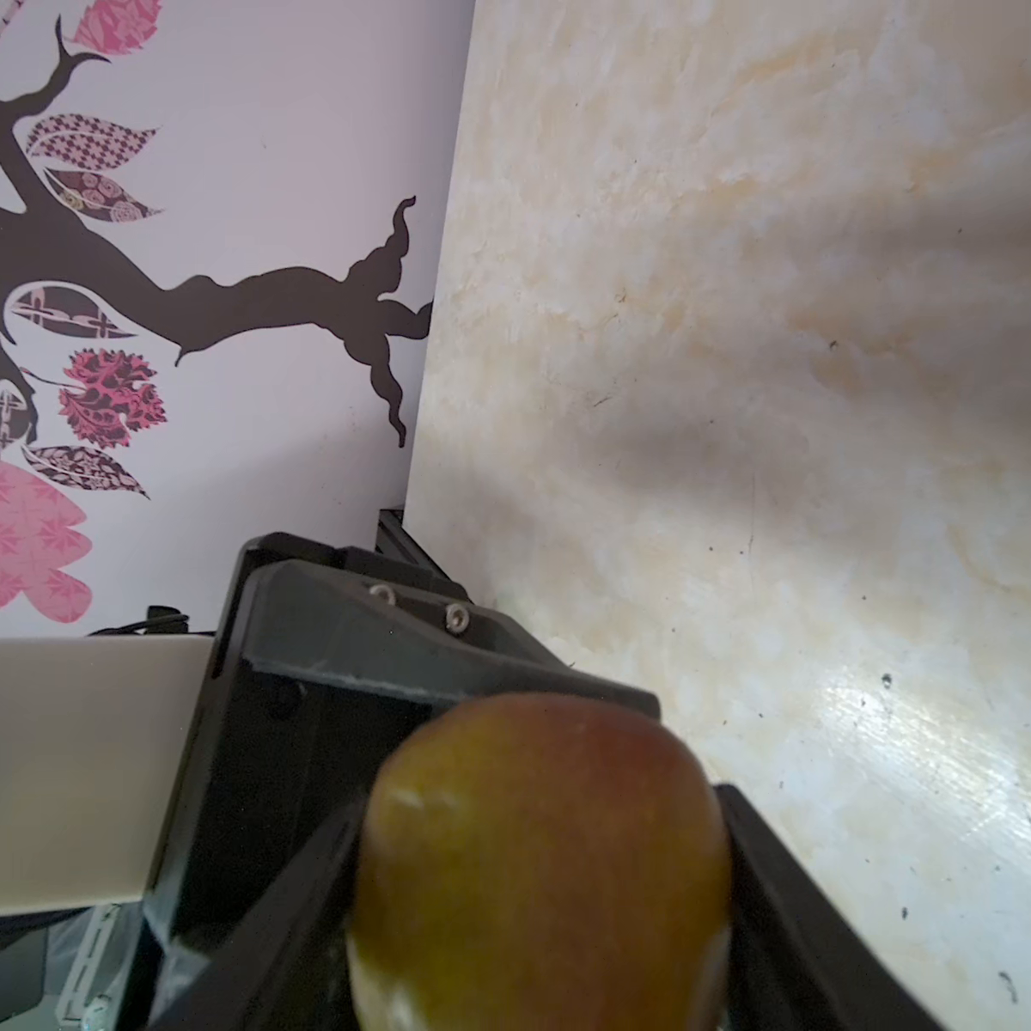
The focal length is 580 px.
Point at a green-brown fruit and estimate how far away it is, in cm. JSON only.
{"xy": [541, 871], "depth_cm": 6.9}
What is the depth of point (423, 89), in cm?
57.5
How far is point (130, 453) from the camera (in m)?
0.562
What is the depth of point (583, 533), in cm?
37.3
